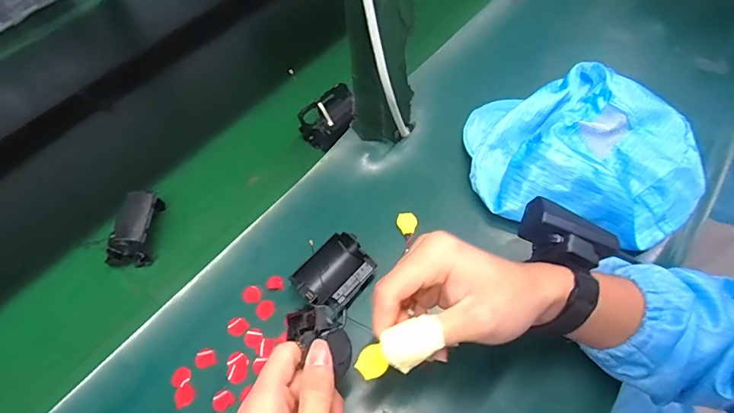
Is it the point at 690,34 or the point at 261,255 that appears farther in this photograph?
the point at 690,34

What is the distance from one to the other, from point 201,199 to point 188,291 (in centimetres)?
12.1

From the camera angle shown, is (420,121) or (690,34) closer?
(420,121)

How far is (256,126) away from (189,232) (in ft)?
0.505

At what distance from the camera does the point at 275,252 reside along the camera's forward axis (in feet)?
1.421

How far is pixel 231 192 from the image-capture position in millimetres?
493

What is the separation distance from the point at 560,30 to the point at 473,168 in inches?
11.83

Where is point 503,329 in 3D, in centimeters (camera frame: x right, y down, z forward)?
(8.5, 7.6, 27.1)

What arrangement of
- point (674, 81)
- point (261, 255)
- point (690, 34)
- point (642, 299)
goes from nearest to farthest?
1. point (642, 299)
2. point (261, 255)
3. point (674, 81)
4. point (690, 34)

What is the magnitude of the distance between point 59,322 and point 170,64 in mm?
389

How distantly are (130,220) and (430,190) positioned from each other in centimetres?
30.3

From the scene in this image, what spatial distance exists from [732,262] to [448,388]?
119.4cm

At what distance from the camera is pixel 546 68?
0.589 meters

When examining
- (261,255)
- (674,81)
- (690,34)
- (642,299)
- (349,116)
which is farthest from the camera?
(690,34)

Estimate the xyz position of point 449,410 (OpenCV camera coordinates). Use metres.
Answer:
(0.068, 0.169, 0.362)

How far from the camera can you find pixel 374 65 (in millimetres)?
403

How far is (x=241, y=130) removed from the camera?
0.535 metres

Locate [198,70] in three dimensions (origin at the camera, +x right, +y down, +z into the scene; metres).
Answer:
(-0.261, -0.211, 0.678)

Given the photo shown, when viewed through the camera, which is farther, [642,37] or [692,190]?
[642,37]

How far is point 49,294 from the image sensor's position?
423mm

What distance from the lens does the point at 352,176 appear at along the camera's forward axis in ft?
1.572

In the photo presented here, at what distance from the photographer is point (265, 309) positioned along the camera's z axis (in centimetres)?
40.7

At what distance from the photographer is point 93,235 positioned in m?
0.452
